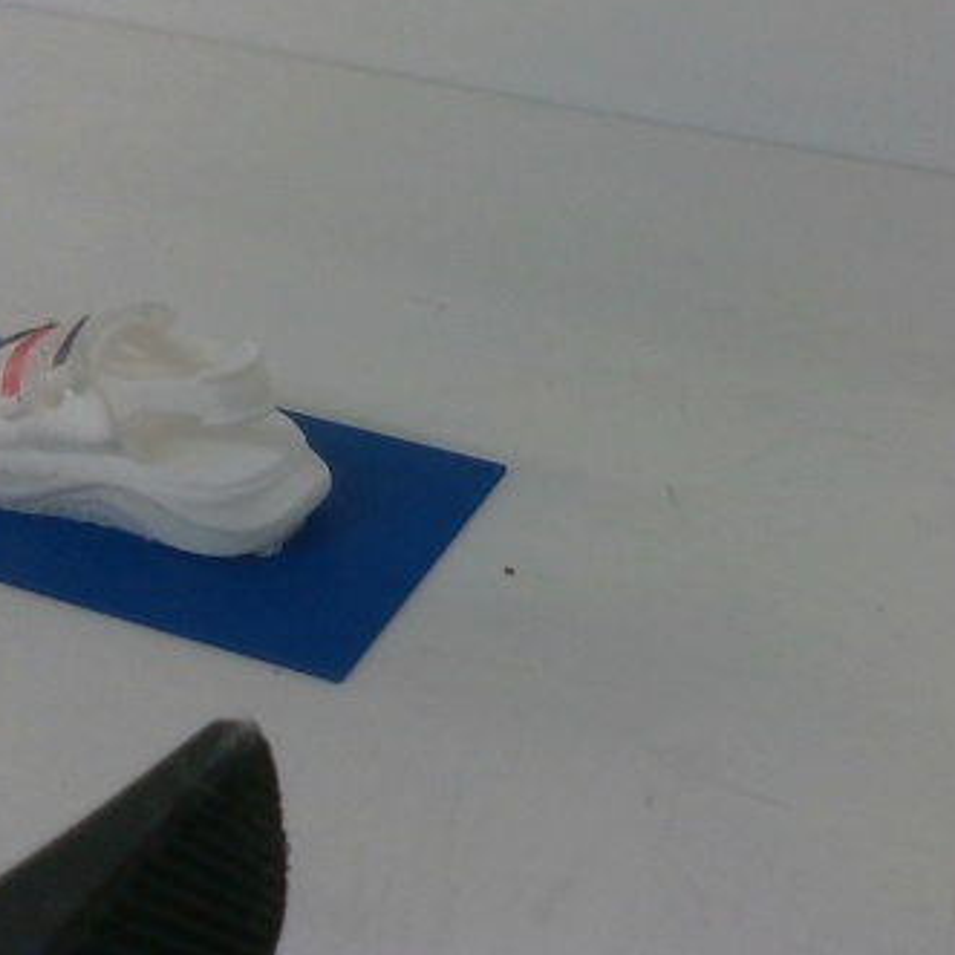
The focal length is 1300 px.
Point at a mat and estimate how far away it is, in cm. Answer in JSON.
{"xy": [382, 532], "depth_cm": 36.4}
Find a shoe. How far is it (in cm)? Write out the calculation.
Position in the image: (122, 448)
Edges: (106, 524), (156, 308)
Apparent size = √((156 - 106)² + (524 - 308)²) = 222 px
Physical size ≈ 6.0 cm
Distance from the camera = focal length × physical size / apparent size = 1300 × 6.0 / 222 = 35.1 cm
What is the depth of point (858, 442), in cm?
41.7
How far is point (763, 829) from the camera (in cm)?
29.3
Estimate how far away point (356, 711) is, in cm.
31.2
